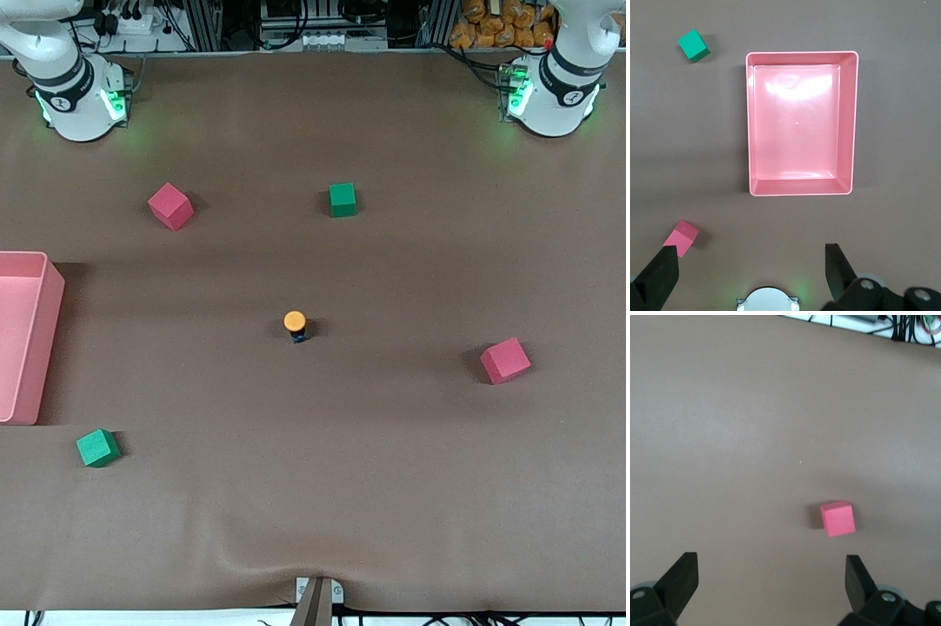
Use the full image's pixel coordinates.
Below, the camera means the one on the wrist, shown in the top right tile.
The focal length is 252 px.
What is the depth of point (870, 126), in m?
0.657
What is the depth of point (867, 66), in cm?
62.7
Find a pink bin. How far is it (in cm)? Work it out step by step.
Position in the image: (849, 123)
Edge pixels: (802, 52), (804, 195)
Apparent size = √((804 − 802)² + (195 − 52)²) = 143 px
Physical size ≈ 32.6 cm
Depth = focal length × physical size ÷ apparent size = 252 × 32.6 ÷ 143 = 57.4 cm
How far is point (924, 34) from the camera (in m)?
0.612
